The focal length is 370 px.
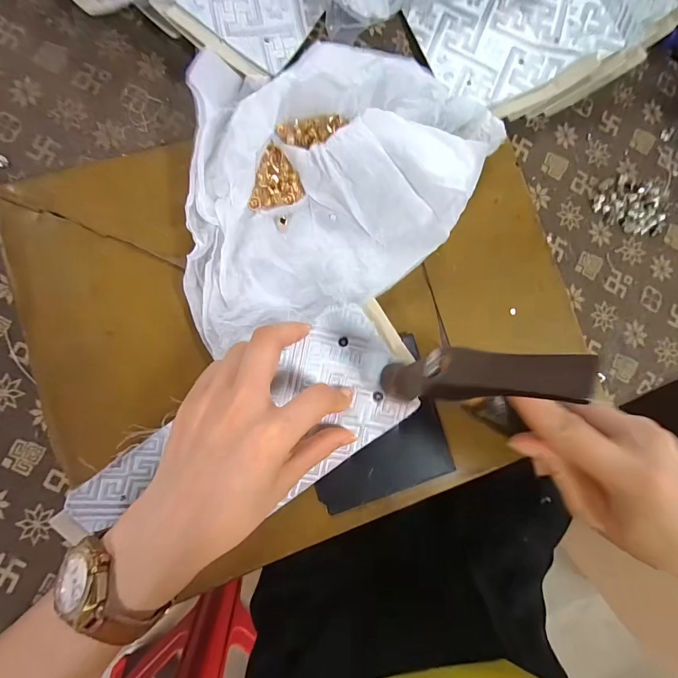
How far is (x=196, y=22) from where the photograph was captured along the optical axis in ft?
0.919

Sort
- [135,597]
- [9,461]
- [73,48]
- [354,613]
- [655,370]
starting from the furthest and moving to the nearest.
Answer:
[354,613] > [655,370] > [73,48] > [9,461] > [135,597]

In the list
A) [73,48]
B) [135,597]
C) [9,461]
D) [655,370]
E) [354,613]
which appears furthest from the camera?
[354,613]

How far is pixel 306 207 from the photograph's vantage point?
0.945 feet

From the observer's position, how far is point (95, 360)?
25.3 centimetres

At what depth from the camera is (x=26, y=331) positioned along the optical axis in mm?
259

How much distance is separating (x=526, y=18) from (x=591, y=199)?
16.4 centimetres

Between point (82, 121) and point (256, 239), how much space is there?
16.3 cm

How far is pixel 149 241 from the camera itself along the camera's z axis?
0.886 ft

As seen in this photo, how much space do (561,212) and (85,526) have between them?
1.414 feet

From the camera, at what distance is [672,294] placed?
0.333m

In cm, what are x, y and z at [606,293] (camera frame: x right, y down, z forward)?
(23.5, -4.0, 32.7)

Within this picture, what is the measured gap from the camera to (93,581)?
185 millimetres

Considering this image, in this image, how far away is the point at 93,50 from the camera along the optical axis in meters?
0.291

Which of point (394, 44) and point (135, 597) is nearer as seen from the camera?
point (135, 597)

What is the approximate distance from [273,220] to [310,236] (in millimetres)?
31

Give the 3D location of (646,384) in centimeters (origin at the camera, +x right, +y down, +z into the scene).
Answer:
(26.8, 4.0, 32.3)

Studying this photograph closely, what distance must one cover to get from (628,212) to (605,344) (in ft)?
0.399

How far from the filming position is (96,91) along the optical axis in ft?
0.944

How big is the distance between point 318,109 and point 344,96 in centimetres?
2.3

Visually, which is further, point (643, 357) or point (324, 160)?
point (643, 357)

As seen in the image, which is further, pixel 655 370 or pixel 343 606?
pixel 343 606

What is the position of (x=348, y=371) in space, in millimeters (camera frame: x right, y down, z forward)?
(7, 24, 269)
